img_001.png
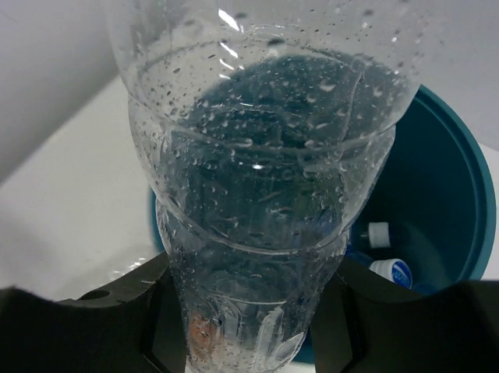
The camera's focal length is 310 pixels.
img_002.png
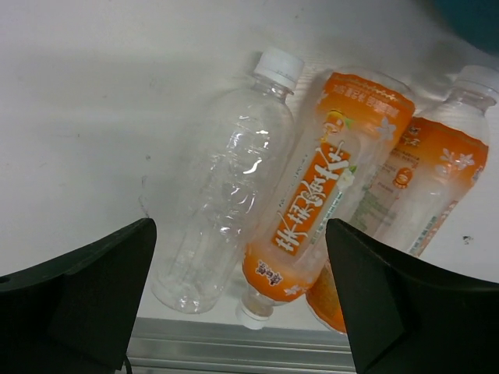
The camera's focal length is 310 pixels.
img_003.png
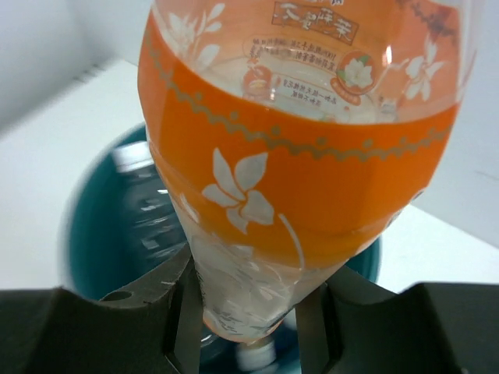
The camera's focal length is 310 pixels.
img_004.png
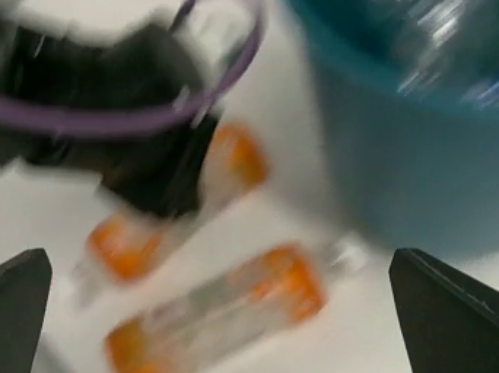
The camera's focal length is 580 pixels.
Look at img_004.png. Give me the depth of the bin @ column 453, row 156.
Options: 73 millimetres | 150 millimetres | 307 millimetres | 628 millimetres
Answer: 307 millimetres
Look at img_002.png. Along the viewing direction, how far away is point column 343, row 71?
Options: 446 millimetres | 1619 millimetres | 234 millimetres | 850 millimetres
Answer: 234 millimetres
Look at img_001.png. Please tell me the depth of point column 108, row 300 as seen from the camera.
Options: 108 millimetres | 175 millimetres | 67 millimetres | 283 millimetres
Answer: 67 millimetres
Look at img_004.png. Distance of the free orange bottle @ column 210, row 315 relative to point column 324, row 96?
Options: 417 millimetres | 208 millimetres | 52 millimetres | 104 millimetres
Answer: 208 millimetres
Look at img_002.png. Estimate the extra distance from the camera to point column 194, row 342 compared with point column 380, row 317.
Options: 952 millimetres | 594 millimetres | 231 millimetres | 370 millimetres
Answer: 231 millimetres
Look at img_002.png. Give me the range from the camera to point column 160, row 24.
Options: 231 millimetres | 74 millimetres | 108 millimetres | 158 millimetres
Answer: 231 millimetres
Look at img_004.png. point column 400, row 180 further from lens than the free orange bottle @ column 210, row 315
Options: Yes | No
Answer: No
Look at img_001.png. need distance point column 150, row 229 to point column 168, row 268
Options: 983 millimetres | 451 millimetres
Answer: 451 millimetres
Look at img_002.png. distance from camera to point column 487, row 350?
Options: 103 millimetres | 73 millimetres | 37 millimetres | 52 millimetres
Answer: 52 millimetres
